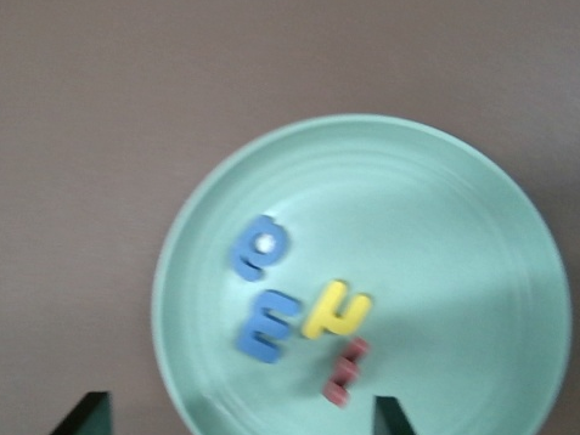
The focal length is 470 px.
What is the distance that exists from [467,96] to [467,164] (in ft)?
0.143

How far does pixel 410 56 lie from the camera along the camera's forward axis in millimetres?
252

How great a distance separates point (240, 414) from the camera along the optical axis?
24.8 cm

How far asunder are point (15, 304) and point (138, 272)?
7.9cm

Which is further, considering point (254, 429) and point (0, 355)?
point (0, 355)

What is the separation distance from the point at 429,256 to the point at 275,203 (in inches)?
3.34

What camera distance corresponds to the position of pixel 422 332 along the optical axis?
0.245 m

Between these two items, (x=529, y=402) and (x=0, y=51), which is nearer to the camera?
(x=529, y=402)

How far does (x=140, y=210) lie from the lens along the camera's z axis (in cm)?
26.4

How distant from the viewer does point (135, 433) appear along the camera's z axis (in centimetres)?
26.2

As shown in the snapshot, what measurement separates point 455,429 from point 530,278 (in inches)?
3.34

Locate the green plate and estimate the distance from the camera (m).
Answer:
(463, 250), 0.242 m

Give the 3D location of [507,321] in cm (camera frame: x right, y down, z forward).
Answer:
(10.9, 5.2, 23.6)

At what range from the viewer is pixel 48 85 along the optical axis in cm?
26.9

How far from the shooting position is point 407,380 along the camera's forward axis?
24.5 cm

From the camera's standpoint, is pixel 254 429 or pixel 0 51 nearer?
pixel 254 429

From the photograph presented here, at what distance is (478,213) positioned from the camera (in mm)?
236

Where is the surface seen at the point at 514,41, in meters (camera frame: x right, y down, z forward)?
(0.114, -0.089, 0.247)
